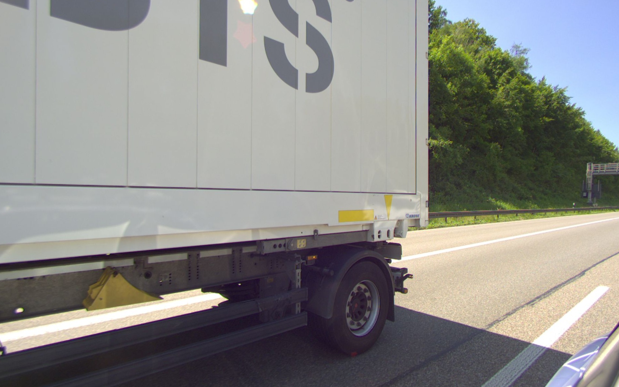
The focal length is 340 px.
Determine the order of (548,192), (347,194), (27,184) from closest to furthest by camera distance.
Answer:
(27,184) → (347,194) → (548,192)

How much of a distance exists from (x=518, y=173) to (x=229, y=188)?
59707mm

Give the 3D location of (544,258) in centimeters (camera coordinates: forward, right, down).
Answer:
(875, 583, 157)

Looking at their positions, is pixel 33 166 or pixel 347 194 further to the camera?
pixel 347 194

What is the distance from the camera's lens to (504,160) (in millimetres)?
47785

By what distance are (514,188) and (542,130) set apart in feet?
69.8

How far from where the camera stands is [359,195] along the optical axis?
3234mm

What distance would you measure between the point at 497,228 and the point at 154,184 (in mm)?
18889

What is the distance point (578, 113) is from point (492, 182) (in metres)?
49.2

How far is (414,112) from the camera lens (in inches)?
151

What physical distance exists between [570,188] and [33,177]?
80131 mm

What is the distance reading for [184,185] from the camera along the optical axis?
6.89 feet

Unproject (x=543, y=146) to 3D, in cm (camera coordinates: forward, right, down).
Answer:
(6578, 4372, -850)

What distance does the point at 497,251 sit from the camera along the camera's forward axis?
996cm

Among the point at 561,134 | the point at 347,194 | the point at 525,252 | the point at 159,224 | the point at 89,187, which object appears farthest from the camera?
the point at 561,134

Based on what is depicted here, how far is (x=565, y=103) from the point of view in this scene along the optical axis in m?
67.4

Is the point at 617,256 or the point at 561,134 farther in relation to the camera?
the point at 561,134

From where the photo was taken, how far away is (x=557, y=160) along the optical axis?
219 ft

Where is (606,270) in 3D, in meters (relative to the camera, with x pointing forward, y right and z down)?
(7.33, 6.14, 1.54)

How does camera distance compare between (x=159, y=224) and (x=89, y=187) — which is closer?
(x=89, y=187)

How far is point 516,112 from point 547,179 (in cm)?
1481

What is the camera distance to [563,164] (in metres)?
60.6

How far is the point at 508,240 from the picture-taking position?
1232cm
